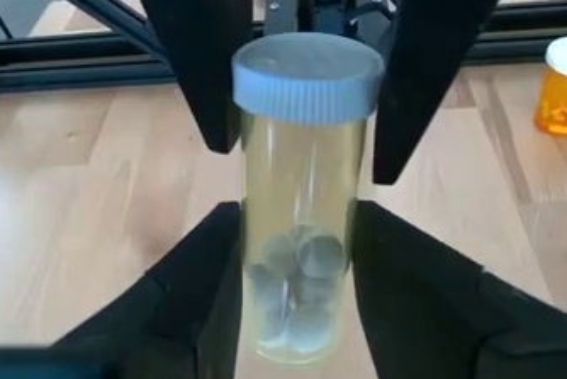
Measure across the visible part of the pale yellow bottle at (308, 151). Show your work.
True size ≈ 7.0 cm
Opposite edges: (308, 33), (308, 361)
Apparent size = 361 - 33 = 328 px
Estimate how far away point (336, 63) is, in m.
0.10
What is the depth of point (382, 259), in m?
0.10
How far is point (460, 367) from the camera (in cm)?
6.9
